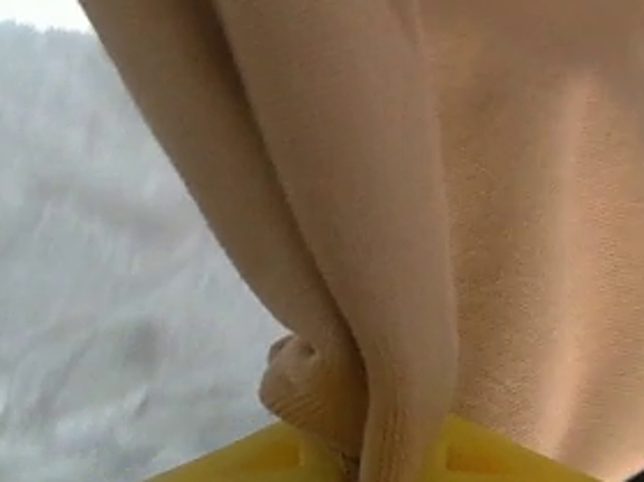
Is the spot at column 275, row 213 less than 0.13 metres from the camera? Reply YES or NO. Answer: YES
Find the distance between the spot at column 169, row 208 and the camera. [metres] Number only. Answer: 0.208
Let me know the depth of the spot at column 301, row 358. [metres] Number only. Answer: 0.075
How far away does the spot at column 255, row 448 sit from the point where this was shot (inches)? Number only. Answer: 3.3
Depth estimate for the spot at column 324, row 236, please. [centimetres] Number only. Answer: 6.7
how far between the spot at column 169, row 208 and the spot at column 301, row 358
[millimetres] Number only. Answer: 138
